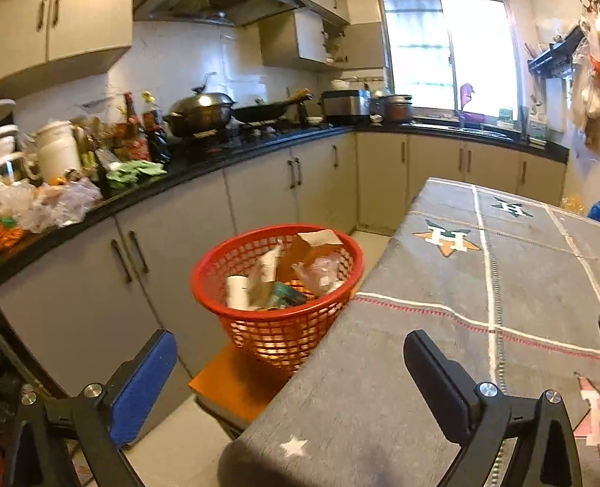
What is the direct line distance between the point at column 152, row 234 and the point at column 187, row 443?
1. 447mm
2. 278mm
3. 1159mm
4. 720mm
4
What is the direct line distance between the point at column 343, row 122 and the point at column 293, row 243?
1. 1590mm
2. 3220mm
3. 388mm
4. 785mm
1
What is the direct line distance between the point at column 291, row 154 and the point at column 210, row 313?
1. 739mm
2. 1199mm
1
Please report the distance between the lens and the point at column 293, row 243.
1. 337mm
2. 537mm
1
